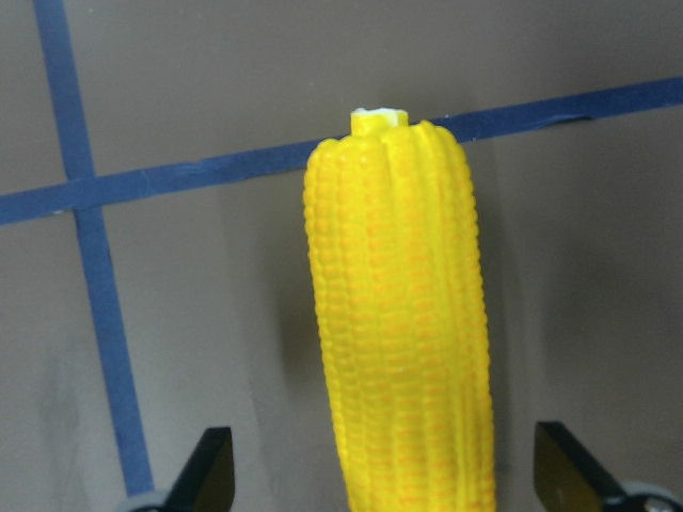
Question: I'm checking: the point at (358, 225) further than 7 cm from the camera? Write 1 for yes and 0 for no.
Answer: 1

Question: The point at (656, 446) from the point at (358, 225), distance in cm?
Answer: 14.4 cm

Question: From this vantage point, how far off is the point at (492, 469) in cm?
Answer: 14.6 cm

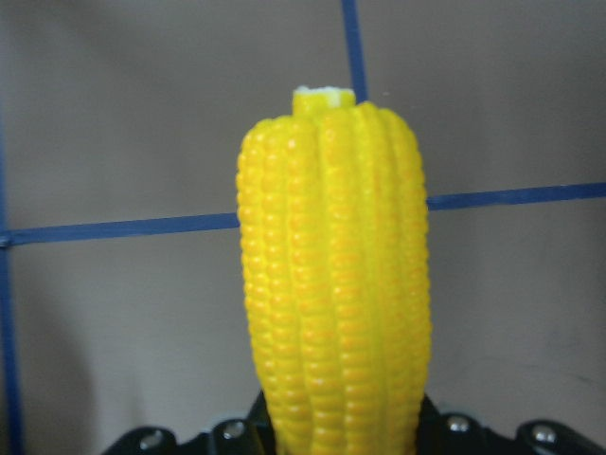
Question: I'm checking: the point at (510, 19) further than 10 cm from the camera? Write 1 for yes and 0 for no.
Answer: 1

Question: The point at (481, 183) from the point at (363, 322), distance in cm?
Answer: 21.8 cm

Question: From this vantage point, how far off is the point at (481, 183) in cm?
Answer: 28.9 cm

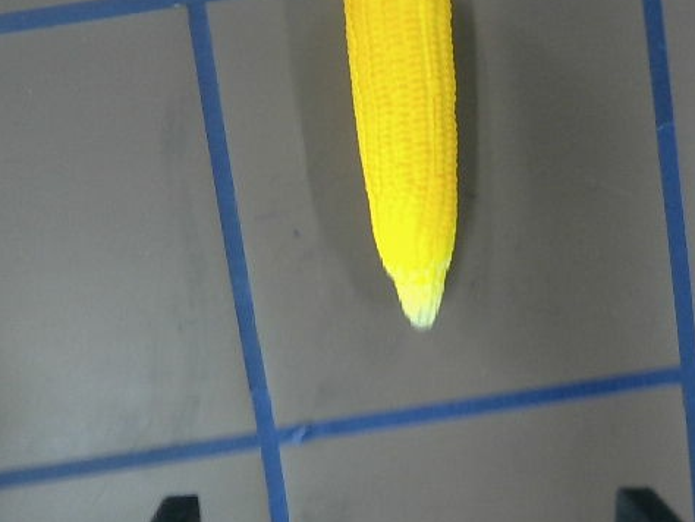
Question: I'm checking: the point at (22, 409) further than 20 cm from the camera? Write 1 for yes and 0 for no.
Answer: 1

Question: The point at (315, 113) from the point at (412, 518), distance in cm?
Answer: 22.9 cm

Question: From this vantage point, how far off is the point at (50, 271) in cm?
Answer: 36.2 cm

